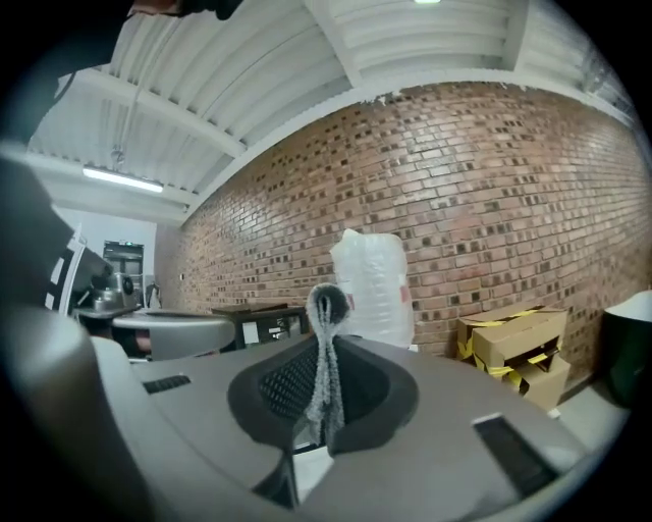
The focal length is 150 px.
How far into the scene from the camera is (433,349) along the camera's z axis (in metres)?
0.613

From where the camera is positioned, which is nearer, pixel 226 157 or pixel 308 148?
pixel 308 148

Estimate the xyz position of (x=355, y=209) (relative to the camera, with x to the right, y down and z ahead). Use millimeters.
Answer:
(160, -282, 825)

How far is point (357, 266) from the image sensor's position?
1.565ft

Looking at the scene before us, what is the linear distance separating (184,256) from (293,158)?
2323 mm

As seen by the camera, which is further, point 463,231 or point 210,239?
point 210,239

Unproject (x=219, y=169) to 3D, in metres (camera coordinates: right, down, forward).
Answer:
(-1.382, -1.171, 1.587)

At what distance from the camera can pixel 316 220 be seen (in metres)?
0.925

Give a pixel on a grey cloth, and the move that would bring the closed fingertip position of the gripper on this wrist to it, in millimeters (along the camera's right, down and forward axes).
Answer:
[326,360], offset (7, 14, -15)

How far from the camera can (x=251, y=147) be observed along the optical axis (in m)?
1.312

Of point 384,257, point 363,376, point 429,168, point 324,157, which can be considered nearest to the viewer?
point 363,376

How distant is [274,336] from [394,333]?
1.751ft

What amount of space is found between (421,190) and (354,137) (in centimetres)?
57.1

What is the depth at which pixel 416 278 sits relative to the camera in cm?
67.7

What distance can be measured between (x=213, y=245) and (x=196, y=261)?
0.569 m

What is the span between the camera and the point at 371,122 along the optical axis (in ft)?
2.622

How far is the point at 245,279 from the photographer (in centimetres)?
118.9

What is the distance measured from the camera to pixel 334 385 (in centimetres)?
8.5
